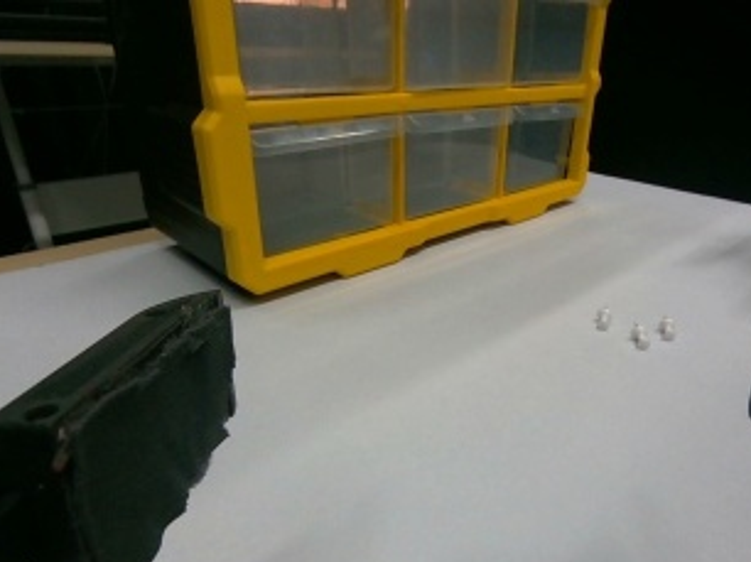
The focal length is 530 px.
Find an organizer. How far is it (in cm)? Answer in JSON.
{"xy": [359, 126], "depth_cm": 34.7}
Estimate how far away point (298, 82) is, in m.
0.32
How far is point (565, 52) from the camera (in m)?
0.49
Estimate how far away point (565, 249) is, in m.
0.45
